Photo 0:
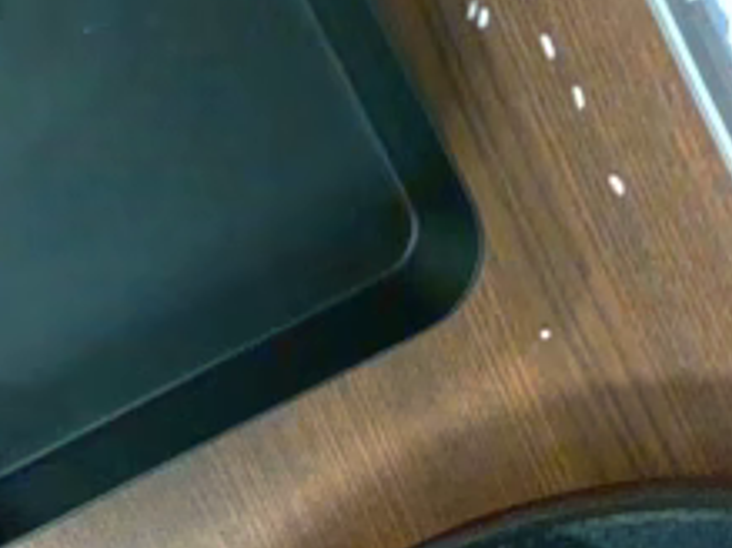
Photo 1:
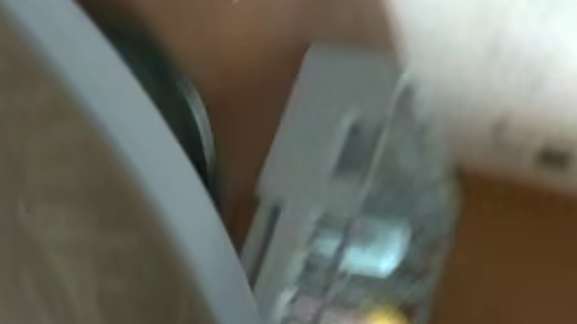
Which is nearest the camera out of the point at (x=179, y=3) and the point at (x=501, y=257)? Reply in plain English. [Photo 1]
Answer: The point at (x=179, y=3) is closer.
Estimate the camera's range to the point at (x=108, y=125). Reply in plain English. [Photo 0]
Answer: It's roughly 0.31 m from the lens.
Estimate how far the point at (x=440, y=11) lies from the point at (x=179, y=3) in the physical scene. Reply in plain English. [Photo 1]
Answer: They're about 0.49 m apart.
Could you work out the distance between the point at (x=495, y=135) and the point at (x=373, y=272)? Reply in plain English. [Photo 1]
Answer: Approximately 0.48 m.
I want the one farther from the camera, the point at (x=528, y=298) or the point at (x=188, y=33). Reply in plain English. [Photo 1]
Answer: The more distant is the point at (x=528, y=298).
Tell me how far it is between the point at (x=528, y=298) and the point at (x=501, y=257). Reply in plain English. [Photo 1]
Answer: Somewhere around 0.08 m.
